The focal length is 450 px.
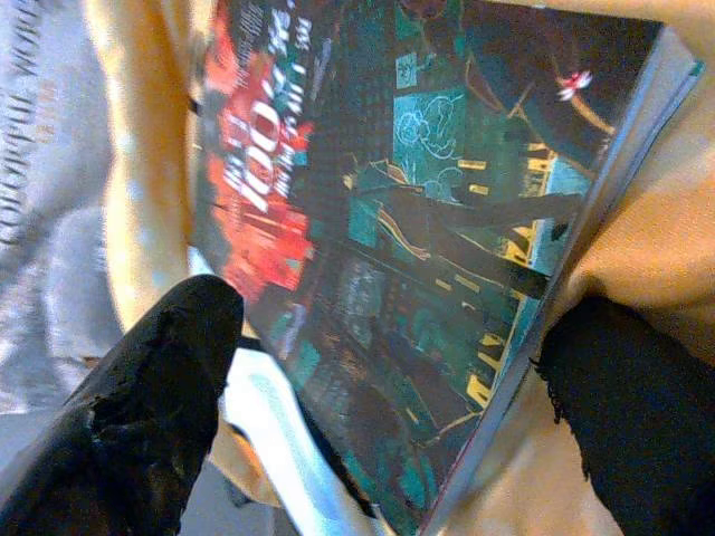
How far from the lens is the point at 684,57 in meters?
0.068

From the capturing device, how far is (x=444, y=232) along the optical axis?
102 mm

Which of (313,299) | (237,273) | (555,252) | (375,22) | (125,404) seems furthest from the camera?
(237,273)

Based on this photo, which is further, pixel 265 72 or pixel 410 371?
pixel 265 72

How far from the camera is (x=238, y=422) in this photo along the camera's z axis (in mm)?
220

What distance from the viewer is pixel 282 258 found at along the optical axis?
0.171 metres

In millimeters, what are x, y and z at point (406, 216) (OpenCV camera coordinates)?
(12, -12, 112)

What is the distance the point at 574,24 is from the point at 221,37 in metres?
0.157

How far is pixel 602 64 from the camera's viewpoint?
0.229 feet

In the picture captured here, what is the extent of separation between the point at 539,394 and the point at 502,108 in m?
0.066

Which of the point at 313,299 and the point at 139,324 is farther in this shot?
the point at 313,299

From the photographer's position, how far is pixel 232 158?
0.195 metres

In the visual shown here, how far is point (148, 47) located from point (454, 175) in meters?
0.237

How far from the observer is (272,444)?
0.192 metres

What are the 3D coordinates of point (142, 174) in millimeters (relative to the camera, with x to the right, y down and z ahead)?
(-138, -58, 289)

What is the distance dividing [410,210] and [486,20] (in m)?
0.043

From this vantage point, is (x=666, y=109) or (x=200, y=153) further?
(x=200, y=153)

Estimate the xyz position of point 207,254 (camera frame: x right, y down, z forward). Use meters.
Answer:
(-0.078, -0.006, 0.234)

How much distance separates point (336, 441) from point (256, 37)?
148mm

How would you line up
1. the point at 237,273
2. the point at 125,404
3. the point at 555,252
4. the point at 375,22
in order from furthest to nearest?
the point at 237,273 → the point at 375,22 → the point at 555,252 → the point at 125,404

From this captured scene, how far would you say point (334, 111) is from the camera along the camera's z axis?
0.131m

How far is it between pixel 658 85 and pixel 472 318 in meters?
0.054

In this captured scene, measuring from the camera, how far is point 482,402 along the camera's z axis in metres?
0.102
